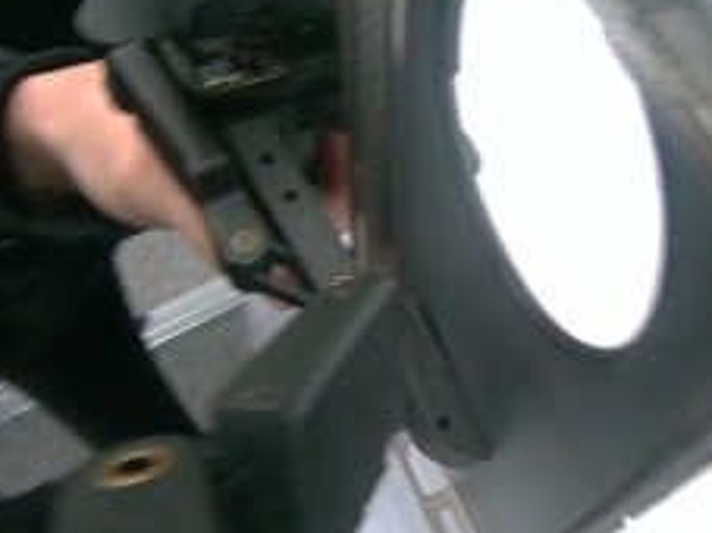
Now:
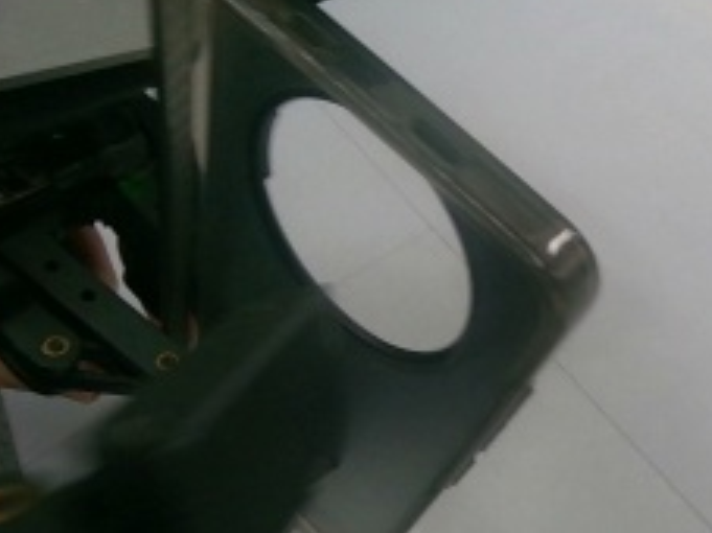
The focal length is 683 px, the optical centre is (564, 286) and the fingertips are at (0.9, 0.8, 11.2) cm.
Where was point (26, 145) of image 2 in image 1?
[272, 29]
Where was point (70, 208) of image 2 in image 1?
[304, 105]
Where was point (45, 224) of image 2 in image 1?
[277, 115]
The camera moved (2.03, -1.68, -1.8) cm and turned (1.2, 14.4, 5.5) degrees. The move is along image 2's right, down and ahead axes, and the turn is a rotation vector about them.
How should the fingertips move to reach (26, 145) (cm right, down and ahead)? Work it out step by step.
In image 1: (272, 29)
Lens distortion: small
Without the rotation = (272, 29) rotated by (-1.2, -14.4, -5.5) degrees = (14, 47)
Parallax in y = 47 - 145 = -98 px
Pixels from centre = 47 - 286 = -239 px
Depth = (focal length * move down - pixels from centre * move ahead) / parallax = (683 * (-1.68) - (-239) * (-1.8)) / (-98) = (-1147.44 - 430.2) / (-98) = -1577.64 / (-98) = 16.1 cm
Right of the camera = (x - centre x) * depth / focal length = (26 - 564) * 16.1 / 683 = -12.7 cm
Down from the camera = (y - centre y) * depth / focal length = (145 - 286) * 16.1 / 683 = -3.3 cm
Offset = (right, down, depth) - fingertips = (-12.7, -3.3, 16.1) - (0.9, 0.8, 11.2) = (-13.6, -4.1, 4.9) cm
Would the fingertips close on that exact spot? no
